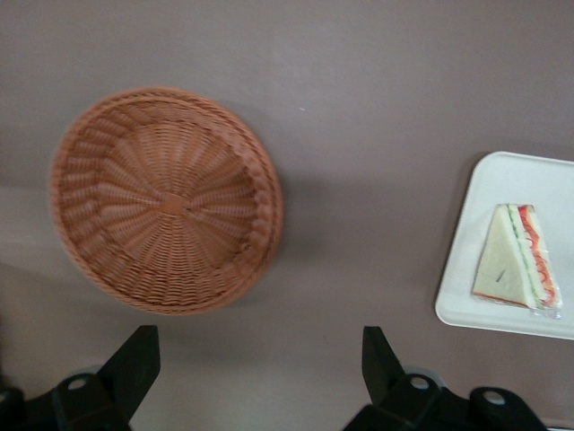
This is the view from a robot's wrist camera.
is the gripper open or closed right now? it's open, with a wide gap between the two black fingers.
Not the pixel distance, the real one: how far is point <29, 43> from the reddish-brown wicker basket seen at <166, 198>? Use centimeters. 25.2
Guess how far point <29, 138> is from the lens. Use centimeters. 46.7
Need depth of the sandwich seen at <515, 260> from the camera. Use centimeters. 44.8
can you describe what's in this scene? a round wicker basket sits on the left of a plain grayish surface, and a white tray holding a wrapped sandwich wedge is on the right. two black gripper fingers poke in from the bottom edge.
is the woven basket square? no, the woven basket is round.
